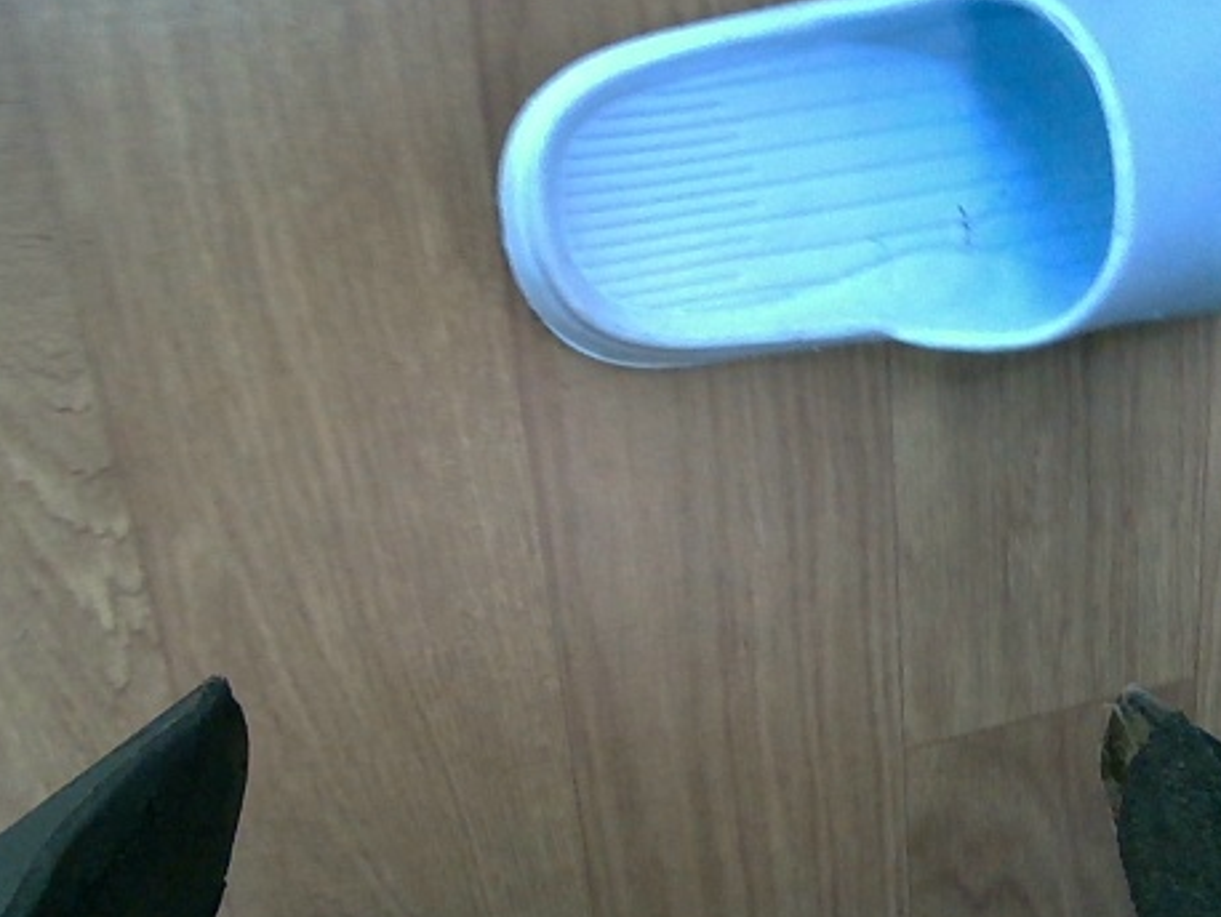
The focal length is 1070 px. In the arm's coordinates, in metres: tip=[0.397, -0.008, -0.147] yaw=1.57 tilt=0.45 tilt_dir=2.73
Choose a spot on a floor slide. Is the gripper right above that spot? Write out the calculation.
Floor slide: at (947, 145)
Spot straight below the gripper: (458, 490)
Gap right in the picture ≈ 0.124 m
Gap up in the picture ≈ 0.095 m
Picture right, in the arm's axes = (cos(yaw), sin(yaw)) = (cos(1.57), sin(1.57)) = (0.001, 1.000)
Picture up, in the arm's axes = (-sin(yaw), cos(yaw)) = (-1.000, 0.001)
Move = gap right × picture right + gap up × picture up = 0.124 × (0.001, 1.000) + 0.095 × (-1.000, 0.001) = (-0.095, 0.124) m
New position = tip + move = (0.397, -0.008) + (-0.095, 0.124) = (0.302, 0.116) m
Length of the move = √((-0.095)² + 0.124²) = 0.156 m
Lined up (within 0.02 m)? 0.156 ≥ 0.02, so no
